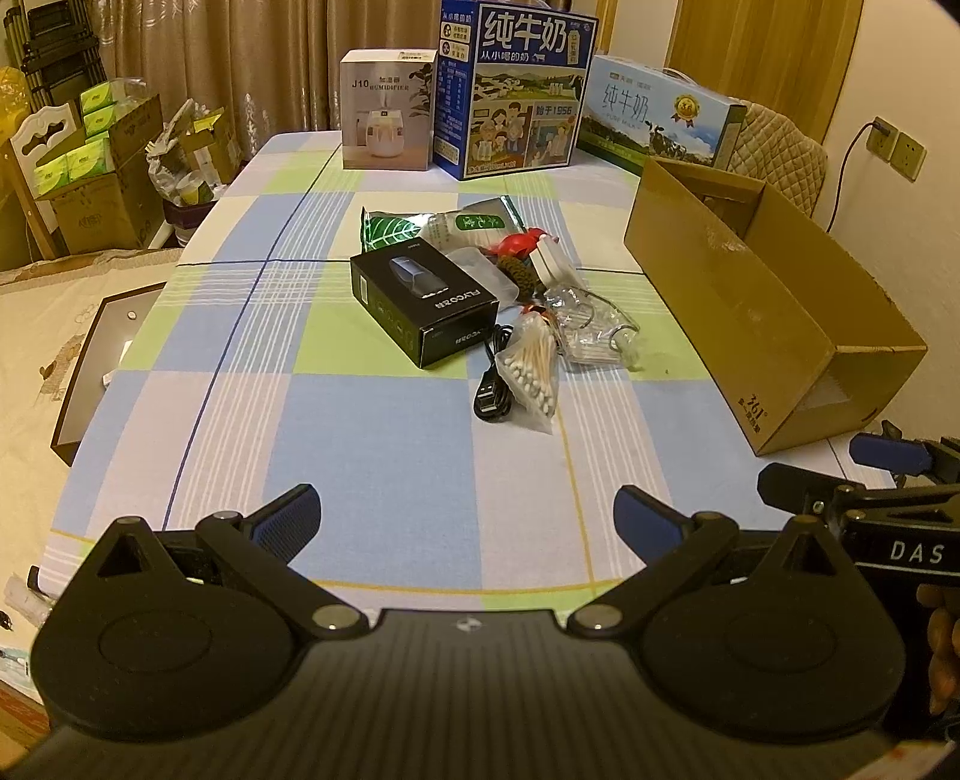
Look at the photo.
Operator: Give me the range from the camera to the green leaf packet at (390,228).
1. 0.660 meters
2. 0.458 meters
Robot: 2
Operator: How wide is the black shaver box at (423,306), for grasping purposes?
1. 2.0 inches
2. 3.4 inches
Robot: 2
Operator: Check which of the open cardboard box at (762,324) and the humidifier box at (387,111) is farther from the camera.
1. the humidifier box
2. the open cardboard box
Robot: 1
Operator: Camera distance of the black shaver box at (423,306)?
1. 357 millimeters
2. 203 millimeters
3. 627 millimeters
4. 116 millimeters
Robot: 1
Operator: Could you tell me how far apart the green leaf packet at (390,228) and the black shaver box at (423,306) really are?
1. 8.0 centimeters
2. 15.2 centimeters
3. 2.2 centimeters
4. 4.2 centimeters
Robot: 2
